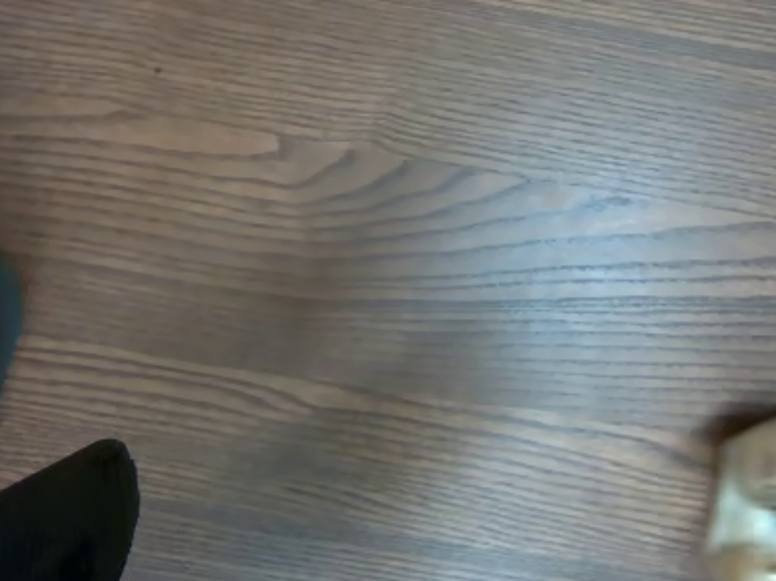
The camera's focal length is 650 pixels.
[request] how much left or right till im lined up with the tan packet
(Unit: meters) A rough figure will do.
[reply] 0.15 metres to the right
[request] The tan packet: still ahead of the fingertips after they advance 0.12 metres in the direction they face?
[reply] yes
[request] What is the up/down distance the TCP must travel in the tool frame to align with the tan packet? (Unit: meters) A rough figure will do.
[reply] 0.21 metres down
